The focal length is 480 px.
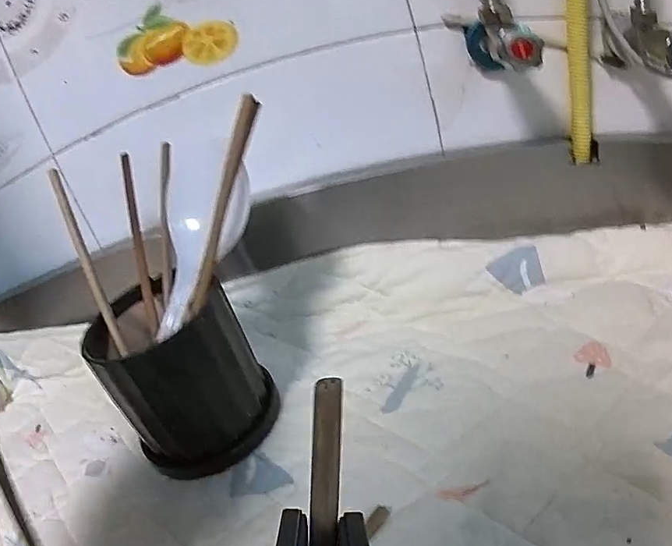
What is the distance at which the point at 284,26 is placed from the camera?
0.34m

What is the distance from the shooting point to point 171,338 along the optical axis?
258 mm

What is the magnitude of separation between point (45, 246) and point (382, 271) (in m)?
0.34

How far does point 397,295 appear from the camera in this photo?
1.286 feet

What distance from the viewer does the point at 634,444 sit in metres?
0.23

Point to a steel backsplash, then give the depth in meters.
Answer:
(472, 186), 0.383 meters

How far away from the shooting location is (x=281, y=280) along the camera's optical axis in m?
0.42

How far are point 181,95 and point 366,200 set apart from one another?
177 mm

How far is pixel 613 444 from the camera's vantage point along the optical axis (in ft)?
0.77

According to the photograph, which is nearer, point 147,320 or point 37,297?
point 147,320

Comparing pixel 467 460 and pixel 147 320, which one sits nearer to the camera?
pixel 467 460

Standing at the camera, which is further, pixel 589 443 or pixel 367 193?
pixel 367 193

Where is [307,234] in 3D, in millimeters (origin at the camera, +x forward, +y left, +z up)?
(405, 24, 33)

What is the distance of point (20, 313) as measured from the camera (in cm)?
43.7

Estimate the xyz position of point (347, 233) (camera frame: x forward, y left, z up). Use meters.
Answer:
(0.405, -0.010, 0.034)

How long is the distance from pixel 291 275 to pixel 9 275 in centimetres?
32.1

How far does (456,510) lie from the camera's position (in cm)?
23.1

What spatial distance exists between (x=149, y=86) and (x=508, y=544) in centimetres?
41.5
